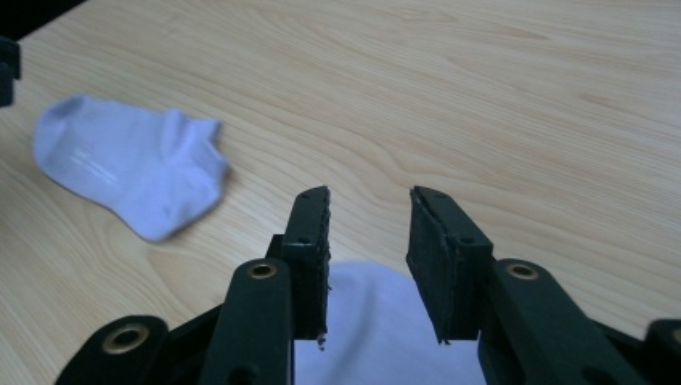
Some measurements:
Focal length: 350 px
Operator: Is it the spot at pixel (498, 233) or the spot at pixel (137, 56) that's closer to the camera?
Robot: the spot at pixel (498, 233)
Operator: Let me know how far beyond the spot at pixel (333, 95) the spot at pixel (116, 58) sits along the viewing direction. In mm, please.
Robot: 74 mm
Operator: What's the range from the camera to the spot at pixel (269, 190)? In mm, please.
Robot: 213 mm
